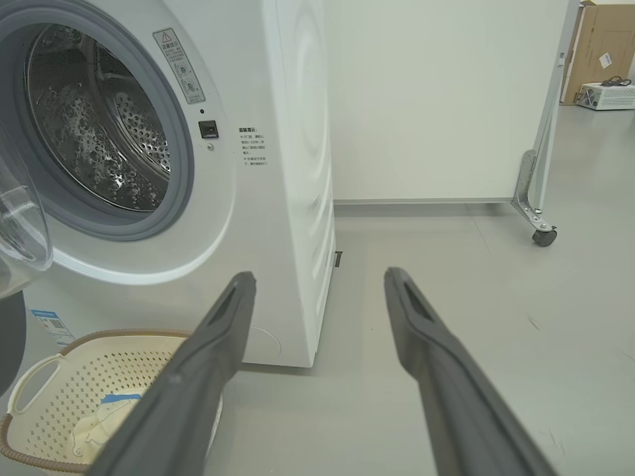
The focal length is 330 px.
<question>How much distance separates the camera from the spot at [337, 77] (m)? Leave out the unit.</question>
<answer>0.921</answer>
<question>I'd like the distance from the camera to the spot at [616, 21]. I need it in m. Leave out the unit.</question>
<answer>2.151</answer>
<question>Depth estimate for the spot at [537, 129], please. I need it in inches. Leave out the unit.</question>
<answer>37.1</answer>
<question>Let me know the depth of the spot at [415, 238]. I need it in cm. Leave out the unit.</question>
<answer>102.2</answer>
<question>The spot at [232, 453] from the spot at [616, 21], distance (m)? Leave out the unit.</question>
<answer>3.327</answer>
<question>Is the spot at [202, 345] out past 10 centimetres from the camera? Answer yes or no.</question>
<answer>No</answer>
